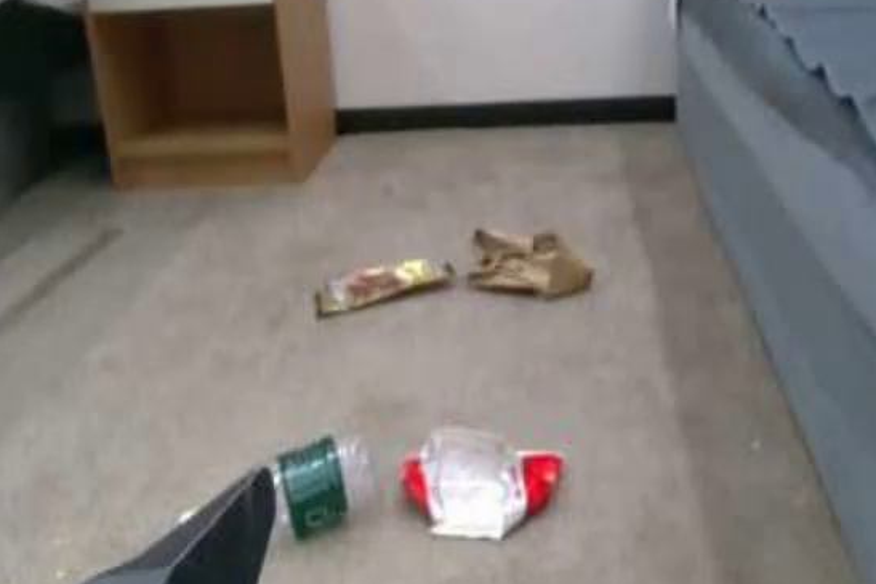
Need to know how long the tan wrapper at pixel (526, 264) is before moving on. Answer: approximately 173mm
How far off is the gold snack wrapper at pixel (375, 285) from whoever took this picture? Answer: approximately 1142mm
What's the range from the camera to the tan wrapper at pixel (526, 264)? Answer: approximately 1132mm
